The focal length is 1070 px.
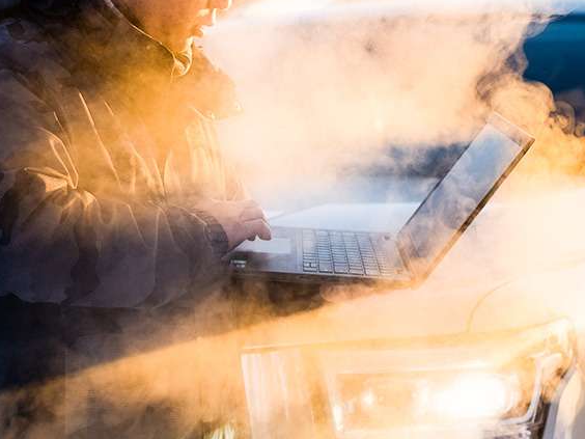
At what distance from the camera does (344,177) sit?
268 cm

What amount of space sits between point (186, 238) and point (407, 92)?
162 cm

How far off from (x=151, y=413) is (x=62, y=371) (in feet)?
0.51

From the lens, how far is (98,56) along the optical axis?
5.19 feet

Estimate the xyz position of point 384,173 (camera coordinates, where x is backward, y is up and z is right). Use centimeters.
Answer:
(-268, 11, 23)

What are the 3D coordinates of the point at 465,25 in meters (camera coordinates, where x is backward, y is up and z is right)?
(-3.09, 0.56, 0.50)

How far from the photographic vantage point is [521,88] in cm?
286

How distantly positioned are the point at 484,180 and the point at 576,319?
313mm

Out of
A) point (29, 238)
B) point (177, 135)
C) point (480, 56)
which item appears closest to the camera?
point (29, 238)

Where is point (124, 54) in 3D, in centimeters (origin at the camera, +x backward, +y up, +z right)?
(-161, 25, -25)

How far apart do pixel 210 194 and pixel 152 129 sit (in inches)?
7.0

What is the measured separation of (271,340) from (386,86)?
1.41m

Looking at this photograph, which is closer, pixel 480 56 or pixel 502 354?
pixel 502 354

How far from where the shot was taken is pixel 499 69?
295cm

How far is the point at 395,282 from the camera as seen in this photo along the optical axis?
5.68ft

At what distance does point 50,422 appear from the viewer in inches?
58.6

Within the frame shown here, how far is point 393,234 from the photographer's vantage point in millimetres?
1860

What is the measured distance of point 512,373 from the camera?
5.91ft

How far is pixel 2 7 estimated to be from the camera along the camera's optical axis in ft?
5.15

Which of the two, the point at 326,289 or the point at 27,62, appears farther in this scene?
the point at 326,289

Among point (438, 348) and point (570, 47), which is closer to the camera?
point (438, 348)

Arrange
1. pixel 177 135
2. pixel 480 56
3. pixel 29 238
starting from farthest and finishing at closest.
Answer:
1. pixel 480 56
2. pixel 177 135
3. pixel 29 238

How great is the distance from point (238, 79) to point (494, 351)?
1669 millimetres
